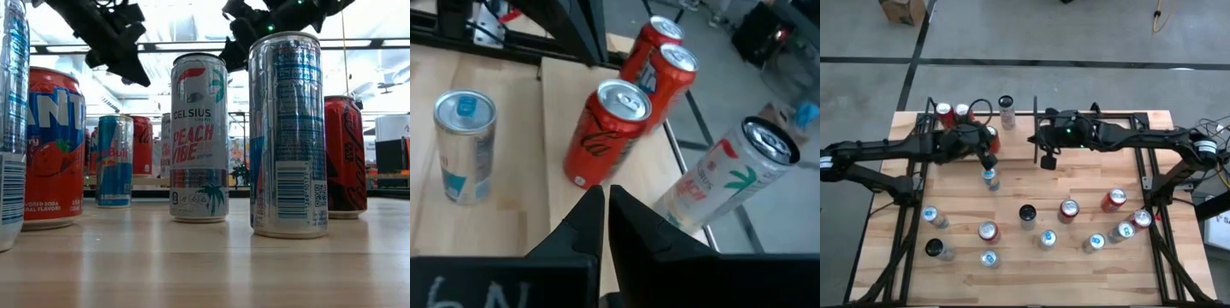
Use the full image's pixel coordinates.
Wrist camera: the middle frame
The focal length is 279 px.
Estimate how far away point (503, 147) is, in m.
0.39
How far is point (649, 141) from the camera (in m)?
0.42
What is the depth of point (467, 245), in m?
0.30
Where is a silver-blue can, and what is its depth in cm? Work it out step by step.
Location: (465, 146)
Endpoints: (438, 147), (493, 147)
Size in pixels = 493 - 438 = 55 px
Physical size ≈ 4.8 cm
Distance from the camera = focal length × physical size / size in pixels = 279 × 4.8 / 55 = 24.3 cm
